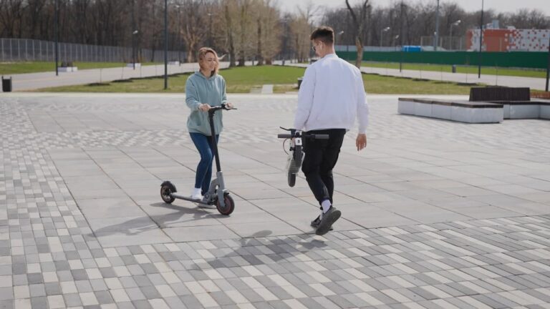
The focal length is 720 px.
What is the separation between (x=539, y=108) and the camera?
20.3 metres

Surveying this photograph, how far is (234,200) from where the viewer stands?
7.93 meters

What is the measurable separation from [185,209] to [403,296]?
10.9ft

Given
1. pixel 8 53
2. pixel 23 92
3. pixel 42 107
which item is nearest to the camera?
pixel 42 107

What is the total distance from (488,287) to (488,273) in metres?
0.35

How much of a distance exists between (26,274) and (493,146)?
9.99m

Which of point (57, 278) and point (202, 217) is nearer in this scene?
point (57, 278)

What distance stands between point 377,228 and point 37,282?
313 centimetres

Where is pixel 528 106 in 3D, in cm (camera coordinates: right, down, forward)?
(717, -136, 2023)

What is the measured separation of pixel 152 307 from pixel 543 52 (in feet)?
233

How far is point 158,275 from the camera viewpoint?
201 inches

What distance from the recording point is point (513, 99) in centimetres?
2117

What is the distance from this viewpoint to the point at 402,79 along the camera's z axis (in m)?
52.7

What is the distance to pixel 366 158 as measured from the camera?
1145cm

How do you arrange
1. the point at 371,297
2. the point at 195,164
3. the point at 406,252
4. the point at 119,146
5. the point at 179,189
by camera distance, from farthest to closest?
the point at 119,146 > the point at 195,164 > the point at 179,189 > the point at 406,252 > the point at 371,297

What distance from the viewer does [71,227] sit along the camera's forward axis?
656cm

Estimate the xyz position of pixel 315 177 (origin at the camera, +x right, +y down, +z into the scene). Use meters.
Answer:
(0.36, 0.21, 6.39)

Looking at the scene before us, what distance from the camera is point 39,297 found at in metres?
4.59

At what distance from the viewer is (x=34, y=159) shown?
10.9m

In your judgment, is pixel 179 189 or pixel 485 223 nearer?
pixel 485 223

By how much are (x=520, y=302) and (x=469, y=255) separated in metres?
1.12

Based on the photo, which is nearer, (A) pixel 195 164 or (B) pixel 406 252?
(B) pixel 406 252

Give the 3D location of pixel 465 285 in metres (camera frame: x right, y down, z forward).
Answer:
(1.33, 0.91, 5.00)
